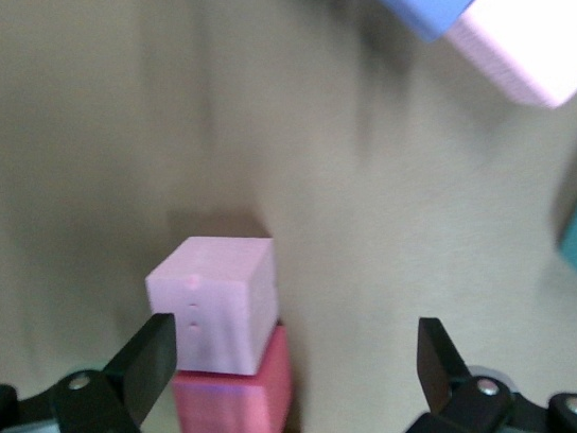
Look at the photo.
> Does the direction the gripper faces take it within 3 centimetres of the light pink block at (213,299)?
Nope.
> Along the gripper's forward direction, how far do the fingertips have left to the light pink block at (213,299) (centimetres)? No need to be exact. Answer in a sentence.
Along where the gripper points, the separation between its tips and the light pink block at (213,299) is 7 centimetres.
